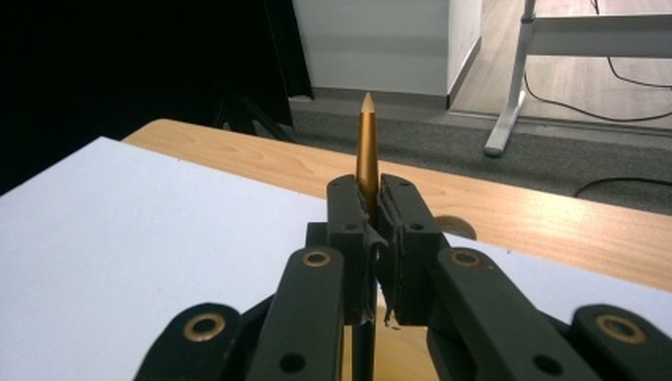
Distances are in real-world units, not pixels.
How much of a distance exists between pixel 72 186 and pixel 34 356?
0.818ft

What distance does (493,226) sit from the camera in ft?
1.03

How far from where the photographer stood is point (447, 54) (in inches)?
58.39

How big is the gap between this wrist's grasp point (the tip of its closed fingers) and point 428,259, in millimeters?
37

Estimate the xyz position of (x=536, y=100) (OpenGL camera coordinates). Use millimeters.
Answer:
(924, 409, -1573)

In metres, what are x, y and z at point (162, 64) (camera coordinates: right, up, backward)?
(-0.601, 0.436, -1.191)

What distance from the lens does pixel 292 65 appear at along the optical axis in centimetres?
186.6

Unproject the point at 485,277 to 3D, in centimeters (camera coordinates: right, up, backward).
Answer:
(2.9, -1.7, -6.6)

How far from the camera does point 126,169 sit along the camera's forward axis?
1.507 ft

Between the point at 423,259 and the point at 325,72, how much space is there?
1.87m

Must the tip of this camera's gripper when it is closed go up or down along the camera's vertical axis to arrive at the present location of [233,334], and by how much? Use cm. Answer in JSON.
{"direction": "down", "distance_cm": 1.7}

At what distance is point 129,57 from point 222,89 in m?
0.42

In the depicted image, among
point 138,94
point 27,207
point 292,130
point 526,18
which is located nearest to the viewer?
point 27,207

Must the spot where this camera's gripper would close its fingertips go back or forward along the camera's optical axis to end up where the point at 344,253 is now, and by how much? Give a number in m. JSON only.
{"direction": "back", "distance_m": 0.033}

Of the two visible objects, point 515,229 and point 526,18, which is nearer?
point 515,229

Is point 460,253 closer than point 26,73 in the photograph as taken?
Yes

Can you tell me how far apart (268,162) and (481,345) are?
0.42 metres

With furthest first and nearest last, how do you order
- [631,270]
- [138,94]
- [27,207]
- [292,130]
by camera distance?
1. [292,130]
2. [138,94]
3. [27,207]
4. [631,270]

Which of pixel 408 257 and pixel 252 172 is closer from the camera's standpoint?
pixel 408 257

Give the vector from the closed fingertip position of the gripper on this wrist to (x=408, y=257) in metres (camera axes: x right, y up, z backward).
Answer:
(0.008, -0.009, 0.034)

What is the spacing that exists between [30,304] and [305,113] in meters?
1.65

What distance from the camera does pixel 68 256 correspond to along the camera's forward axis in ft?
1.14

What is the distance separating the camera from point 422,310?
80 millimetres

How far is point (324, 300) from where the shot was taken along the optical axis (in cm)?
6.0

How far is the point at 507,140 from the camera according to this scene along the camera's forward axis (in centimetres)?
139.0

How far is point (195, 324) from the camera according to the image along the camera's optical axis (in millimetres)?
58

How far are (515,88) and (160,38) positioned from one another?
1381 millimetres
